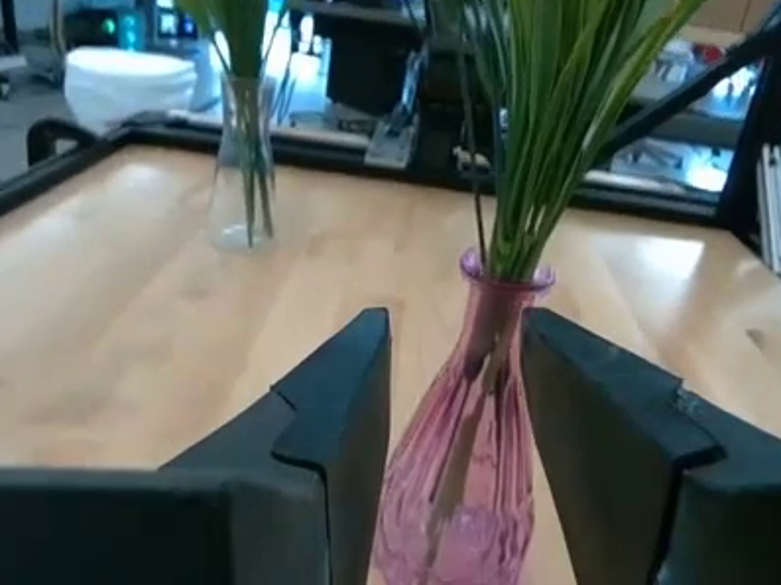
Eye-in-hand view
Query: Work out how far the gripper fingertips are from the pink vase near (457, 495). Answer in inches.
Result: 6.4 inches
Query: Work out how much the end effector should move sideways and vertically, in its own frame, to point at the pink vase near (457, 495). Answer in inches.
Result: right: 0.5 inches and down: 4.9 inches
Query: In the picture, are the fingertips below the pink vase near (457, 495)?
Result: no
